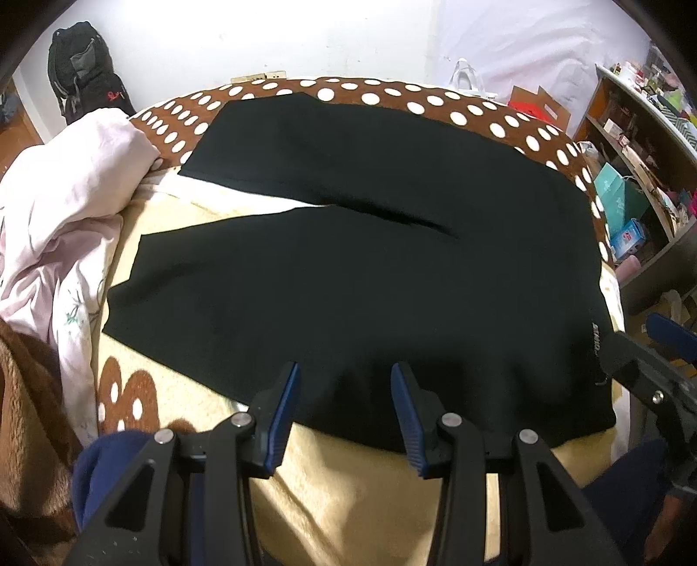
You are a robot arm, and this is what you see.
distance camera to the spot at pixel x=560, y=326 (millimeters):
209
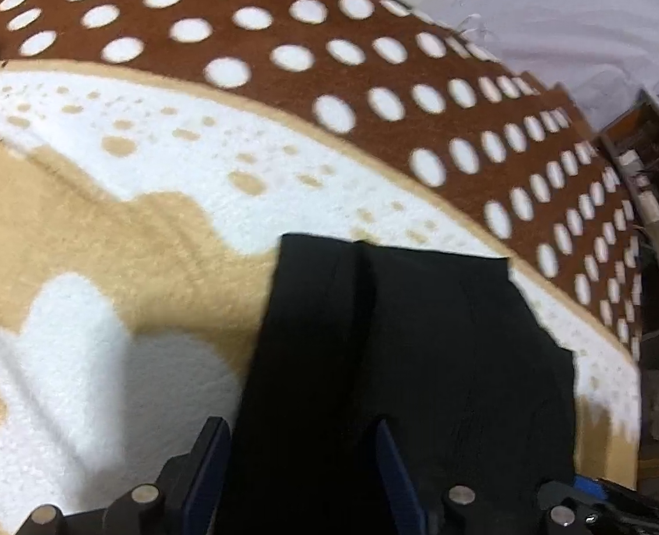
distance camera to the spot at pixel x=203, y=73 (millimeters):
175
